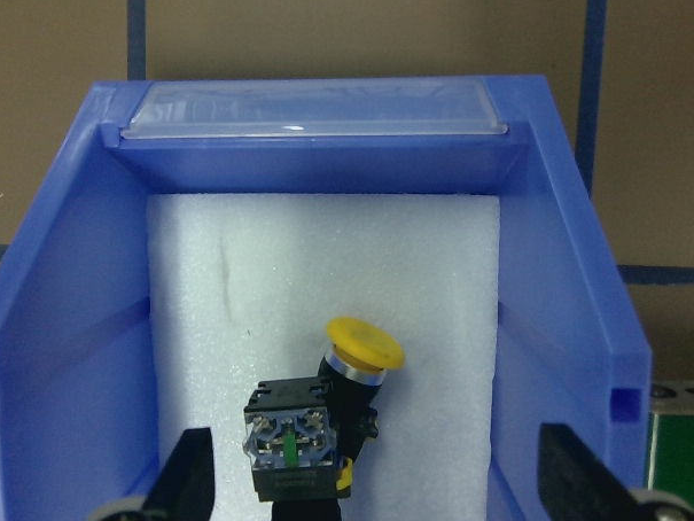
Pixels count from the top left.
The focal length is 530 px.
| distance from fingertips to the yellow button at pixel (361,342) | 7 cm |
